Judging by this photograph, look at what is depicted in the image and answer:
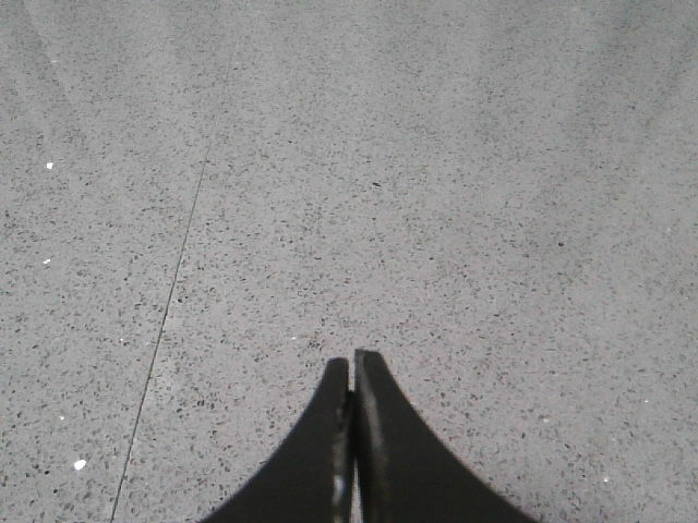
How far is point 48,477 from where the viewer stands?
0.809 feet

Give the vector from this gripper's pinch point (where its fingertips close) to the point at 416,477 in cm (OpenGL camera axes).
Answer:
(0.6, 0.2, 4.7)

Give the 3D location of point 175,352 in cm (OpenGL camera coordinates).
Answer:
(-9.1, -5.6, -28.9)

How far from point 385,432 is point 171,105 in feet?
1.35

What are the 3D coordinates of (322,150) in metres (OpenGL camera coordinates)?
(-0.017, 0.073, -0.402)

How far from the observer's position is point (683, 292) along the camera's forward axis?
31.9cm

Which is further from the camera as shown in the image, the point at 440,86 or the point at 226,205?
the point at 440,86

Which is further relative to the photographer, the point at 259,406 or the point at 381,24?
the point at 381,24

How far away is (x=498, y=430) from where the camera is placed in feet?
0.86

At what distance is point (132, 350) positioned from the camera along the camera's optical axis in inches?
11.42

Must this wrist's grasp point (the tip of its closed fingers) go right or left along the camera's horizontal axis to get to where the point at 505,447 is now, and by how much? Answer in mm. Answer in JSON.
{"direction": "right", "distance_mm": 73}

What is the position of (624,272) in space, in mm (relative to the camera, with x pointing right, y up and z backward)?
(169, -15, -328)

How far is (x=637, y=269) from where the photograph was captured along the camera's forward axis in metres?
0.33

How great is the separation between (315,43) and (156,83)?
15.0 centimetres

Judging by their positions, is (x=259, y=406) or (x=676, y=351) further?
(x=676, y=351)

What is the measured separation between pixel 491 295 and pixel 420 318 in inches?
1.82

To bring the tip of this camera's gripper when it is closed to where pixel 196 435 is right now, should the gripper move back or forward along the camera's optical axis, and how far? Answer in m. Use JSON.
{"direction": "forward", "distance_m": 0.144}

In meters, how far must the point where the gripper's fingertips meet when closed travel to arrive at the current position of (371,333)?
0.18

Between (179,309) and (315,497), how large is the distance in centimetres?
25.8

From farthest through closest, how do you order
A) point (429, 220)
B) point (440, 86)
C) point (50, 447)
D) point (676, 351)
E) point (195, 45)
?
1. point (195, 45)
2. point (440, 86)
3. point (429, 220)
4. point (676, 351)
5. point (50, 447)

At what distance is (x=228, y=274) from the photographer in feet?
1.06

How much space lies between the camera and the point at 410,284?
12.60 inches

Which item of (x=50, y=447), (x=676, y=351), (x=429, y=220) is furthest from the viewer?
(x=429, y=220)

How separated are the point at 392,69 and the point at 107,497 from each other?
0.39 metres

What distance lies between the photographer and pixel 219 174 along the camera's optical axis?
38.3 centimetres

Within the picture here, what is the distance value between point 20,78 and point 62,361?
0.30 m

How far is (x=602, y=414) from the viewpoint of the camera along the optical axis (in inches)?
10.61
